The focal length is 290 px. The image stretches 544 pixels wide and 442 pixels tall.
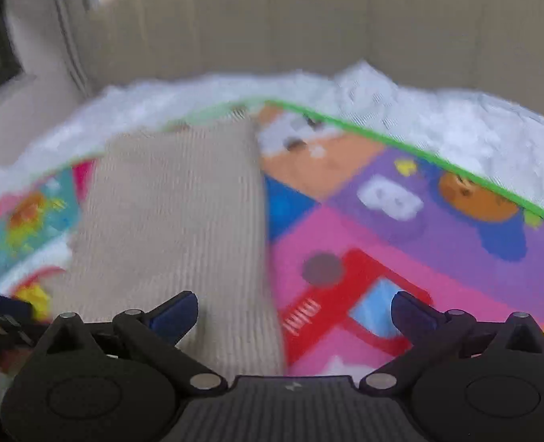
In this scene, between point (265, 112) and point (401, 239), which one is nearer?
point (401, 239)

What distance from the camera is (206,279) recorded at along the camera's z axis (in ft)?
0.609

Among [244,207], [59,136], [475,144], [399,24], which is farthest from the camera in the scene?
[59,136]

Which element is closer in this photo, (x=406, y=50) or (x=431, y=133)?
(x=431, y=133)

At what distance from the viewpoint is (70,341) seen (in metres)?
0.071

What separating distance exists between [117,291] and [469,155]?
0.352 meters

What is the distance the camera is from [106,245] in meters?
0.213

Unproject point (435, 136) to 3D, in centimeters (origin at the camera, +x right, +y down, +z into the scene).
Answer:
(18.9, -10.0, 30.1)

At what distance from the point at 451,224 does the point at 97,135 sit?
25.10 inches

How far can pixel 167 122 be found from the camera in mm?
479

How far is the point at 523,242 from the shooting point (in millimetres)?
162

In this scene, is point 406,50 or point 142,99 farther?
point 142,99

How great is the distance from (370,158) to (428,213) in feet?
0.293

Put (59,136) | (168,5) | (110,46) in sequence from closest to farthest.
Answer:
(168,5) < (59,136) < (110,46)

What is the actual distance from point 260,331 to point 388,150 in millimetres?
212

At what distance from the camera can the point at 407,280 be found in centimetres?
17.5

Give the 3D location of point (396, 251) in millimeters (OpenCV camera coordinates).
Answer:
(84, 21, 190)

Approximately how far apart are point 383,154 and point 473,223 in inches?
4.63

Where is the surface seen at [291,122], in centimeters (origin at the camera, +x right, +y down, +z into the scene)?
(2.4, -12.4, 36.2)

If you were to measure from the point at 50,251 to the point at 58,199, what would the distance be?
127 mm

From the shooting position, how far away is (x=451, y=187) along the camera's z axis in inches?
8.52

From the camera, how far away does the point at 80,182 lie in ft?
1.270

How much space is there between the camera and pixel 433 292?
16.1cm
